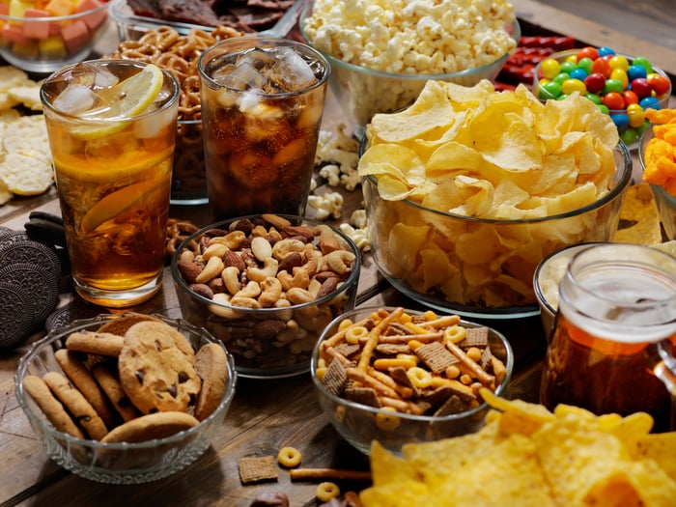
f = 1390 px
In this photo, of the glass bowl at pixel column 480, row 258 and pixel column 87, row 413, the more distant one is the glass bowl at pixel column 480, row 258.
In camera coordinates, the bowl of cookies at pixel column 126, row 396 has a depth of 80.1 centimeters.
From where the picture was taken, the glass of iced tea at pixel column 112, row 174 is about 89.8 centimeters away.
